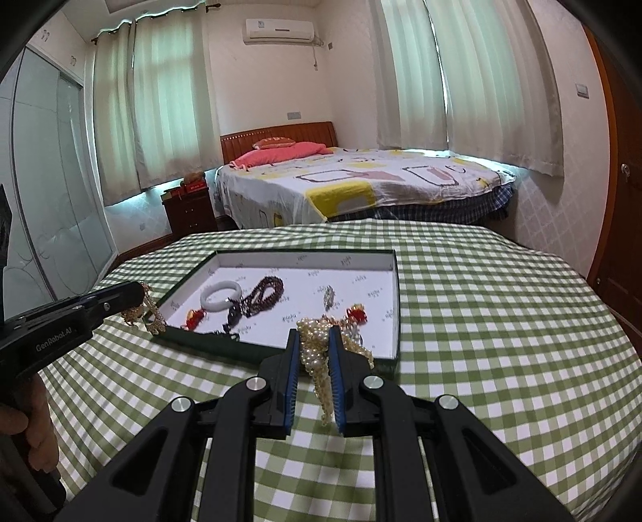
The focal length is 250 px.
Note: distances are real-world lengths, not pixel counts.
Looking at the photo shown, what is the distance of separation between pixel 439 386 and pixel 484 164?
170.6cm

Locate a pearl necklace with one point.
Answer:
(317,353)

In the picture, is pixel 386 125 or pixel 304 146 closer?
pixel 386 125

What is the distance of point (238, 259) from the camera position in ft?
1.457

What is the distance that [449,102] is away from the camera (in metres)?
1.224

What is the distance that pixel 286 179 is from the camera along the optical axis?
864 mm

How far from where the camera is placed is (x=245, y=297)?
0.359 m

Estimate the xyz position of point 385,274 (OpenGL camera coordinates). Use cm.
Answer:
(11.1, 0.2, -36.6)

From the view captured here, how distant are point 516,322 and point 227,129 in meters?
2.784

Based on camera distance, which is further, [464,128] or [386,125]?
[386,125]

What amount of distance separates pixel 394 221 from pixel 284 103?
2.581m

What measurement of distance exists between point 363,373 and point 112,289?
0.171m

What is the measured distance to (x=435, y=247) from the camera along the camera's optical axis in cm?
41.5

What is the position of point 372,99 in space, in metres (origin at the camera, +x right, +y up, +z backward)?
(0.594, 1.746, -1.924)

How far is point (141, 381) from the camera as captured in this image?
0.750 ft

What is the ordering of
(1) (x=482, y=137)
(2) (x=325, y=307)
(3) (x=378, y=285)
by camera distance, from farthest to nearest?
(1) (x=482, y=137)
(3) (x=378, y=285)
(2) (x=325, y=307)

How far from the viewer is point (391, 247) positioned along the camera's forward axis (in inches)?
17.10

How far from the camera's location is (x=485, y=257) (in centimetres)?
37.7
